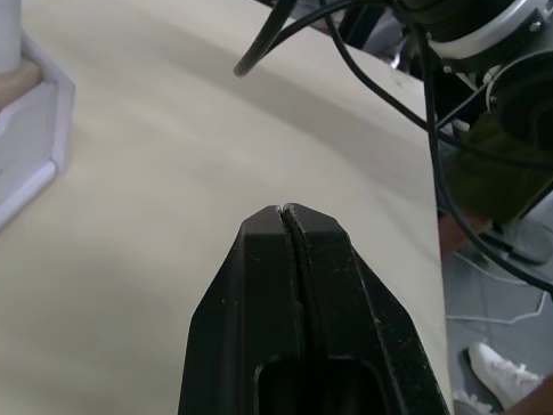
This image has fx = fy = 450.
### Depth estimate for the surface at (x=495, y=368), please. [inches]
approximately 48.3 inches

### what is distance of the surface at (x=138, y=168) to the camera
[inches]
approximately 11.7 inches

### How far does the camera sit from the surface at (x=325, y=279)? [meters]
approximately 0.069 meters

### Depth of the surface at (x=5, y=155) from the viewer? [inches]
approximately 7.7 inches

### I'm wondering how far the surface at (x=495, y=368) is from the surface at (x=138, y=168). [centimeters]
approximately 122.2 centimeters

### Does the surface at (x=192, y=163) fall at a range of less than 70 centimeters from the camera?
yes

